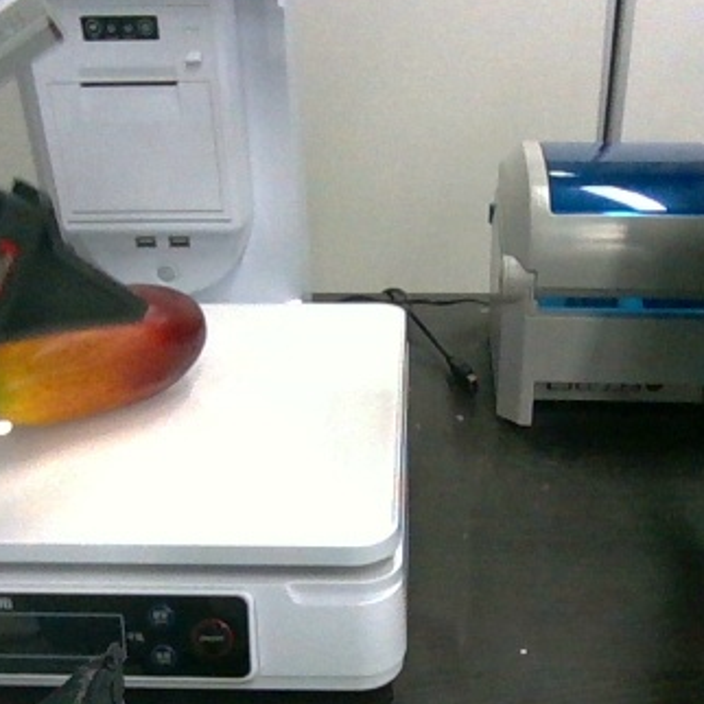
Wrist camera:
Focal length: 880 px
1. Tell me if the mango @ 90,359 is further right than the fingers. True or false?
False
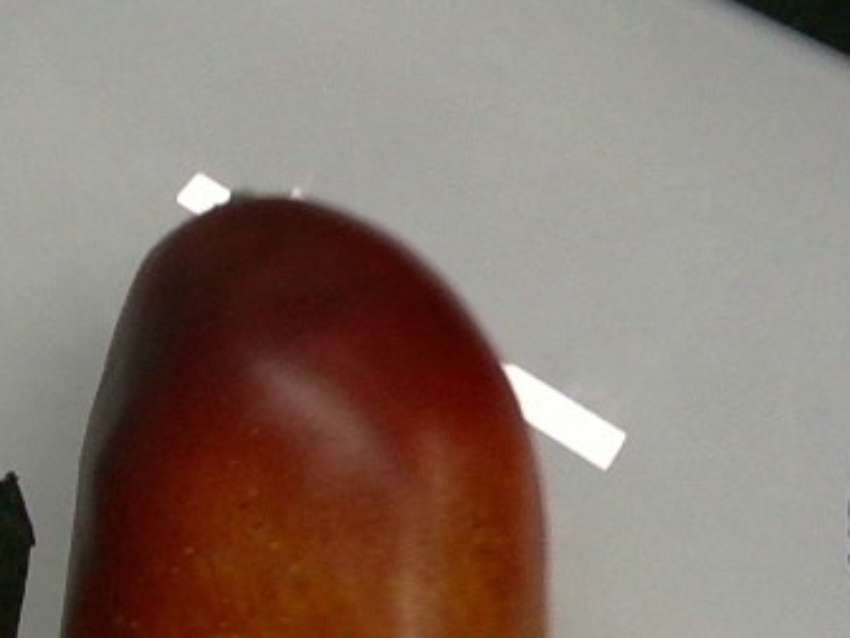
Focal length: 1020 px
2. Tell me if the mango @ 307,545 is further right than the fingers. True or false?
False
